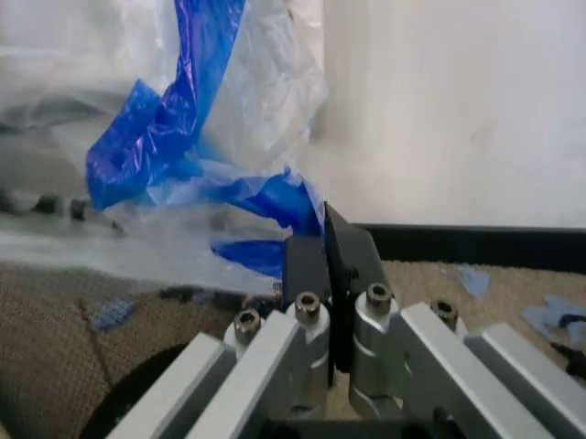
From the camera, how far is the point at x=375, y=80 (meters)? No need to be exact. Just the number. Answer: 0.42
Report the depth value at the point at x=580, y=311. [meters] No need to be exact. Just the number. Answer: 0.34
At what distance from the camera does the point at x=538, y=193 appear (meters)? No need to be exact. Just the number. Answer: 0.39
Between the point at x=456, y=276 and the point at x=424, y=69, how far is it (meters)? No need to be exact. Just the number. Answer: 0.22
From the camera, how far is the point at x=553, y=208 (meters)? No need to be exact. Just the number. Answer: 0.38
